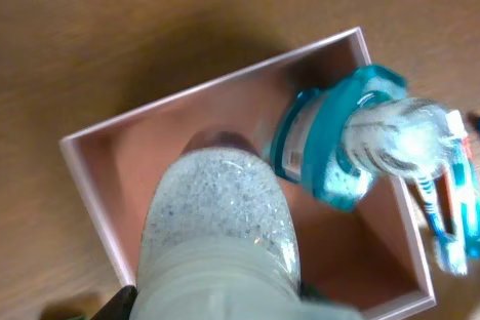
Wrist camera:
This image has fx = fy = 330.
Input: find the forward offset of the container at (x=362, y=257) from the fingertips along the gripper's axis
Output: 17.8 centimeters
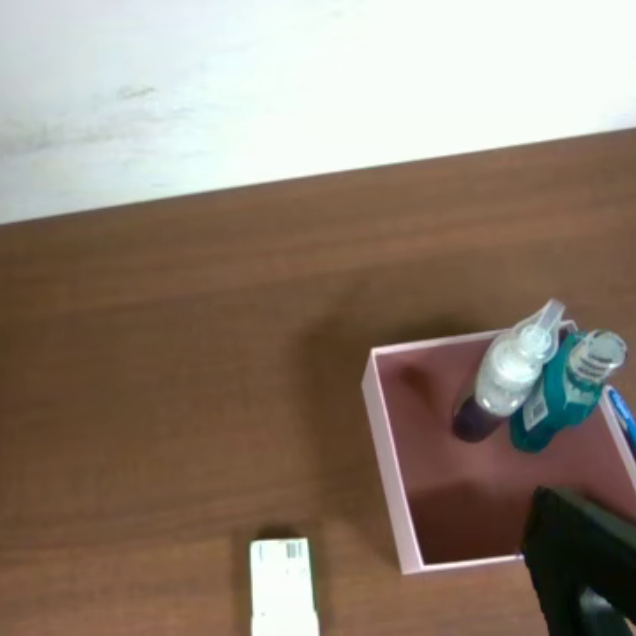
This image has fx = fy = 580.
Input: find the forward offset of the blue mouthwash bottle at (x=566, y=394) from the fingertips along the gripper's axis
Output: 31.4 centimeters
